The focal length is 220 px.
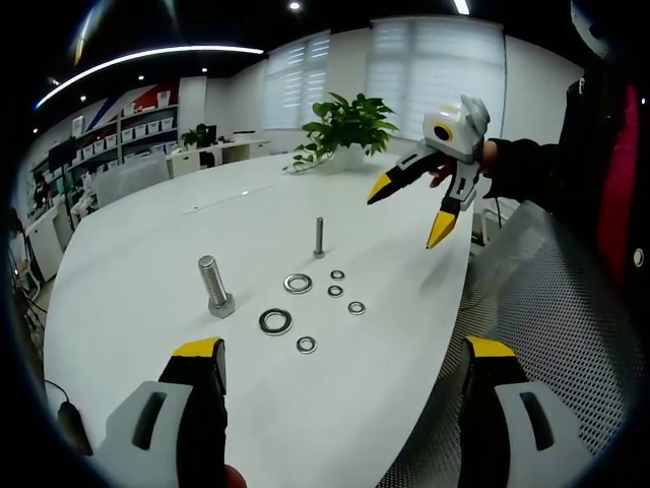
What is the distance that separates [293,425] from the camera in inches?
4.80

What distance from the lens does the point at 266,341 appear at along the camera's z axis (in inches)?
7.48

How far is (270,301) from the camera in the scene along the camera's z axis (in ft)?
0.777

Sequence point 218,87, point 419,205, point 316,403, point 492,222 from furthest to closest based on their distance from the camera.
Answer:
point 218,87
point 492,222
point 419,205
point 316,403

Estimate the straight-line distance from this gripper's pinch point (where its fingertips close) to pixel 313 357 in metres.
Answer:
0.082

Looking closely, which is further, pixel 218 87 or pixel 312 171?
pixel 218 87

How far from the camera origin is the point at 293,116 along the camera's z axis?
9.425 ft

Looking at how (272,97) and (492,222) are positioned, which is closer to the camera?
(492,222)

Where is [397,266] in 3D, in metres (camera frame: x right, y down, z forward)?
(0.092, 0.027, 0.315)

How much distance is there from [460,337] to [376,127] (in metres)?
0.846

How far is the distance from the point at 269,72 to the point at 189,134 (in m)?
1.886

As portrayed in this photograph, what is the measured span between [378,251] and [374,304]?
122 mm

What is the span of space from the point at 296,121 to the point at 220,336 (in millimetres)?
3443

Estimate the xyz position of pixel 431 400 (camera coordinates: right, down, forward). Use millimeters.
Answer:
(87, 139, 147)

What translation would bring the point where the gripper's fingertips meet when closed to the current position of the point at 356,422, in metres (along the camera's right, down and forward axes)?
(0.012, 0.079, 0.013)

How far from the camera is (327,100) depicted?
2423 mm

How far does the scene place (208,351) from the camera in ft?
0.256

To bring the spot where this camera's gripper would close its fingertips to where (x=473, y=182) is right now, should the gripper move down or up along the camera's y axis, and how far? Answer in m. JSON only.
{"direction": "up", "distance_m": 0.144}

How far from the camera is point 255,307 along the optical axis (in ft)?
0.740

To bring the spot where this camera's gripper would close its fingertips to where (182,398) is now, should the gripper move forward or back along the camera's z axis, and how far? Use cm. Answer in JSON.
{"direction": "back", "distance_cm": 6.7}

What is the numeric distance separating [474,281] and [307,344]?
0.892 ft

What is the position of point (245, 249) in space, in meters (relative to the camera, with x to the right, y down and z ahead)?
(-0.148, 0.001, 0.324)

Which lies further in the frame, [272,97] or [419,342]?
[272,97]

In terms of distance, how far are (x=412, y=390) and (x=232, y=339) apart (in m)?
0.180

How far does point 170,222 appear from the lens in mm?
394

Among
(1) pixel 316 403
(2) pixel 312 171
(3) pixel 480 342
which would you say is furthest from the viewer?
(2) pixel 312 171

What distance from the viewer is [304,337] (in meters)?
0.199
